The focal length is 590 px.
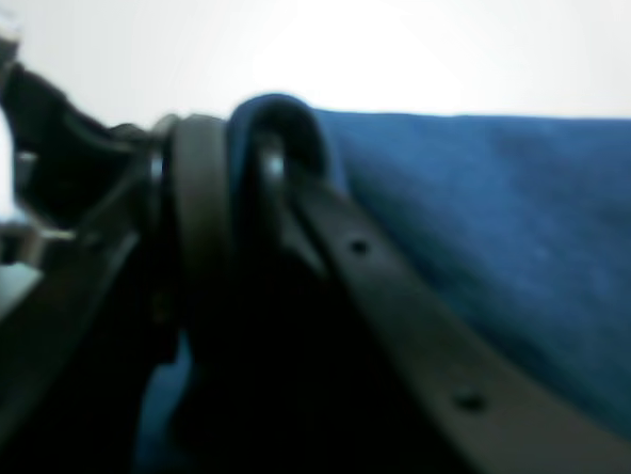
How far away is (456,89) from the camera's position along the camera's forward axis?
0.956 feet

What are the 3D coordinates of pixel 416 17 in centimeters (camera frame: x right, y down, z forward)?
(5.1, -11.4, 30.7)

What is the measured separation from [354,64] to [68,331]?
0.247m

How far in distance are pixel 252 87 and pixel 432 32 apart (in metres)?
0.100

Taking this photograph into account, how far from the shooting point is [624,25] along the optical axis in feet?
1.072

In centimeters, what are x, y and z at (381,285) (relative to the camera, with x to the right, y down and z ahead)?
(0.8, 0.6, 7.7)

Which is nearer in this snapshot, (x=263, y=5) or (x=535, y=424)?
(x=535, y=424)

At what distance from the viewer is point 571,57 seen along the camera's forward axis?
0.311 meters

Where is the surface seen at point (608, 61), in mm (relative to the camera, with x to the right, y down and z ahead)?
(145, -89, 313)

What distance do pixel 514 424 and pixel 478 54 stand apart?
10.80 inches

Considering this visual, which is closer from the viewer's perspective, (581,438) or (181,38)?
(581,438)

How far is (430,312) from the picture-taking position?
7.3 cm

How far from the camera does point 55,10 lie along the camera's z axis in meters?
0.278

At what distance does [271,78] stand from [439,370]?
23.5cm

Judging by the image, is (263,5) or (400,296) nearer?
(400,296)

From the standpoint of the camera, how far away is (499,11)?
1.043 feet

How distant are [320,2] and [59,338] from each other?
27.5 cm

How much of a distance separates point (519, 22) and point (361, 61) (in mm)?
90

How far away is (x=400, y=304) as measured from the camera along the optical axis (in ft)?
0.243

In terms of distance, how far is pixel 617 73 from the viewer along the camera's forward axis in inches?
12.23

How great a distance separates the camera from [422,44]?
301mm
